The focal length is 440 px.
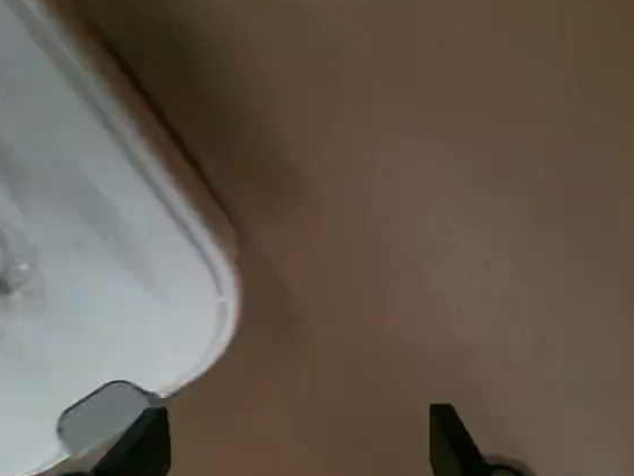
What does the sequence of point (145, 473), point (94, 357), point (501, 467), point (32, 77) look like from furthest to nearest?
point (94, 357) → point (32, 77) → point (145, 473) → point (501, 467)

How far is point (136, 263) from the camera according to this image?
0.827 ft

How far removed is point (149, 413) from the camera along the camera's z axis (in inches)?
5.30

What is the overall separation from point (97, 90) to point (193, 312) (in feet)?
0.425

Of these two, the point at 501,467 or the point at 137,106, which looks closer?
the point at 501,467

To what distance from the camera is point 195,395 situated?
291 millimetres

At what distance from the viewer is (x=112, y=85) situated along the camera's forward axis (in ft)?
0.770

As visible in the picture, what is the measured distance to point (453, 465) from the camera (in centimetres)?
10.7

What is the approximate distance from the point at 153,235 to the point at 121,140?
0.053 metres

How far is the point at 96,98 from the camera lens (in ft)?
0.769

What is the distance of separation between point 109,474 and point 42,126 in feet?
0.650

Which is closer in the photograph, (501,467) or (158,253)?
(501,467)

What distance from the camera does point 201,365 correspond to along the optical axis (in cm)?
26.7

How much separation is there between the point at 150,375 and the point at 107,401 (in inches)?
1.32

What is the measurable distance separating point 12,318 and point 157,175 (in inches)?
4.87

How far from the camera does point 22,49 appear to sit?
229 mm

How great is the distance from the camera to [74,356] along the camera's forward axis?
0.265 metres

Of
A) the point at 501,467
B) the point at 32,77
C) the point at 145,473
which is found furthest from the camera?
the point at 32,77

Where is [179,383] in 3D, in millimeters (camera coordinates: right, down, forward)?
(-85, 90, 270)

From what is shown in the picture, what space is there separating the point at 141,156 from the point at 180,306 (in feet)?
0.284

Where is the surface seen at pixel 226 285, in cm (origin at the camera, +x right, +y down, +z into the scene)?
(-5.1, 2.7, 24.7)

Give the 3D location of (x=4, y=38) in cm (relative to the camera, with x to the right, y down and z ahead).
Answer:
(-15.6, -10.0, 22.7)

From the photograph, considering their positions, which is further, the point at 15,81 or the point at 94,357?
the point at 94,357
